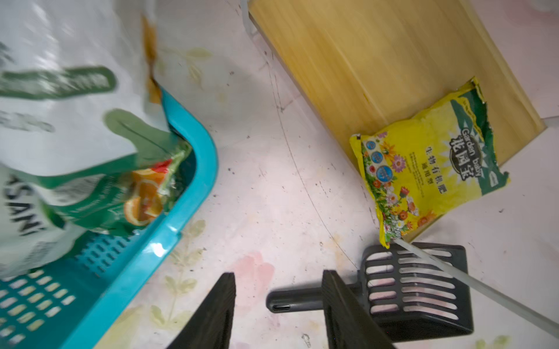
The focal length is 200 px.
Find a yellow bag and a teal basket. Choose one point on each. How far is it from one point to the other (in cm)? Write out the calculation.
Yellow bag: pixel (428, 163), depth: about 19.0 cm
Teal basket: pixel (63, 303), depth: about 20.1 cm
Difference across the image: about 39.2 cm
Depth difference = 20.1 - 19.0 = 1.1 cm
Distance = sqrt(difference across the image^2 + depth difference^2) = sqrt(39.2^2 + 1.1^2) = 39.2 cm
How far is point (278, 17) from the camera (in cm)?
20.3
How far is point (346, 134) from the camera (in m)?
0.207
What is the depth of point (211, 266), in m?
0.238
